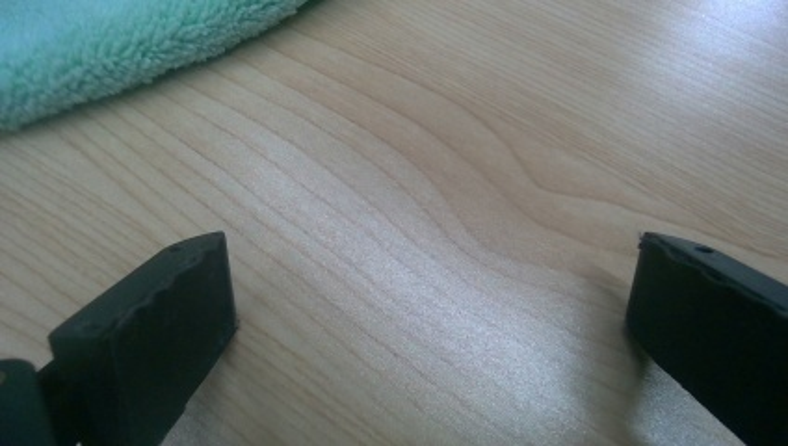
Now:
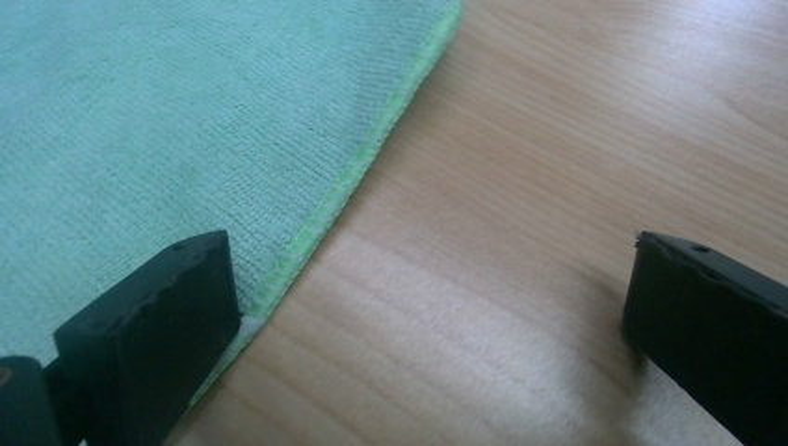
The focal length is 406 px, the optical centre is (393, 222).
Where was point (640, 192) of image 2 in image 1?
[534, 21]
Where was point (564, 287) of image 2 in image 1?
[462, 73]
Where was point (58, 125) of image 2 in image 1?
out of view
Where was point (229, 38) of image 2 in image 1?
out of view
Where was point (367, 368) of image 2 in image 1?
[308, 111]
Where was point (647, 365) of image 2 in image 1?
on the gripper
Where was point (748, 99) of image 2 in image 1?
out of view
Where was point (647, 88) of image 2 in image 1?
out of view
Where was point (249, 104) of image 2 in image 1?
out of view
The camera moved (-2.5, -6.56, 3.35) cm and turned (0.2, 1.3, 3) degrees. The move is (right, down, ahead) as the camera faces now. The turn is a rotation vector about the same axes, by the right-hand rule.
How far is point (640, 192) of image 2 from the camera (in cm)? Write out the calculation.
Match in image 1: (534, 21)
Lens distortion: small
Corrected for the turn = (534, 21) rotated by (-0.2, -1.3, -3) degrees = (513, 17)
Shift in y = 17 - 192 = -175 px
Pixels from centre = 17 - 222 = -205 px
Depth = (focal length * move down - pixels from centre * move ahead) / shift = (406 * (-6.56) - (-205) * 3.35) / (-175) = (-2663.36 - (-686.75)) / (-175) = -1976.61 / (-175) = 11.3 cm
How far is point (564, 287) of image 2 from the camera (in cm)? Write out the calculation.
Match in image 1: (462, 73)
Lens distortion: small
Corrected for the turn = (462, 73) rotated by (-0.2, -1.3, -3) degrees = (445, 72)
Shift in y = 72 - 287 = -215 px
Pixels from centre = 72 - 222 = -150 px
Depth = (focal length * move down - pixels from centre * move ahead) / shift = (406 * (-6.56) - (-150) * 3.35) / (-215) = (-2663.36 - (-502.5)) / (-215) = -2160.86 / (-215) = 10.1 cm
